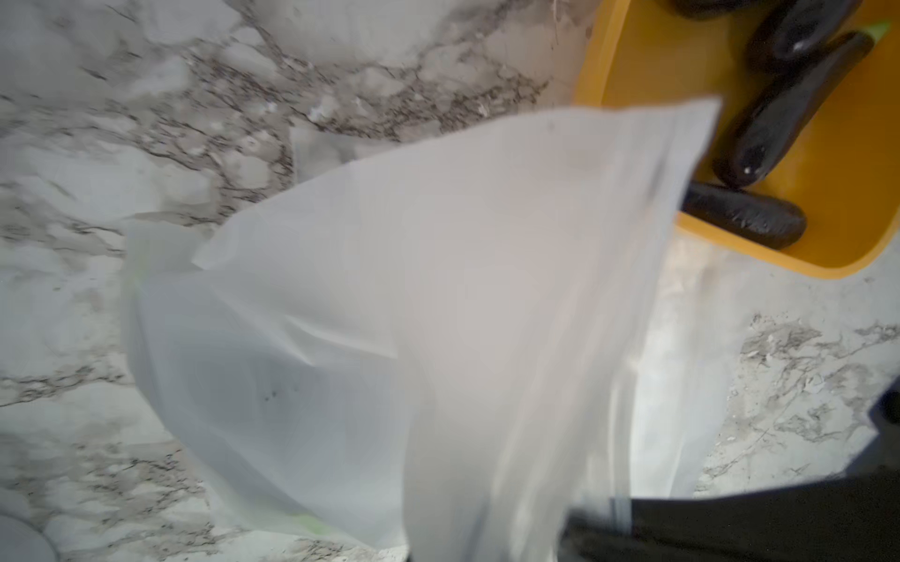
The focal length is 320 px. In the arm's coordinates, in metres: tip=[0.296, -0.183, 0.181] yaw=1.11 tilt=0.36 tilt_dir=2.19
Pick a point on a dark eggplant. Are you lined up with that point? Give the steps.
Dark eggplant: pixel (764, 131)
Where the gripper would land: (418, 319)
Error right in the image ≈ 0.258 m
Error up in the image ≈ 0.135 m
Image right, in the arm's axes = (cos(yaw), sin(yaw)) = (cos(1.11), sin(1.11)) = (0.445, 0.896)
Image up, in the arm's axes = (-sin(yaw), cos(yaw)) = (-0.896, 0.445)
Move = error right * image right + error up * image up = 0.258 * (0.445, 0.896) + 0.135 * (-0.896, 0.445) = (-0.006, 0.291) m
New position = tip + move = (0.296, -0.183) + (-0.006, 0.291) = (0.290, 0.108) m
Distance to move = sqrt((-0.006)^2 + 0.291^2) = 0.291 m
Lined up (within 0.02 m)? 0.291 >= 0.02, so no
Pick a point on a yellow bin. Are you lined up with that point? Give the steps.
Yellow bin: pixel (661, 57)
Where the gripper would land: (418, 319)
Error right in the image ≈ 0.196 m
Error up in the image ≈ 0.194 m
Image right, in the arm's axes = (cos(yaw), sin(yaw)) = (cos(1.11), sin(1.11)) = (0.445, 0.896)
Image up, in the arm's axes = (-sin(yaw), cos(yaw)) = (-0.896, 0.445)
Move = error right * image right + error up * image up = 0.196 * (0.445, 0.896) + 0.194 * (-0.896, 0.445) = (-0.087, 0.262) m
New position = tip + move = (0.296, -0.183) + (-0.087, 0.262) = (0.209, 0.079) m
Distance to move = sqrt((-0.087)^2 + 0.262^2) = 0.276 m
Lined up (within 0.02 m)? 0.276 >= 0.02, so no
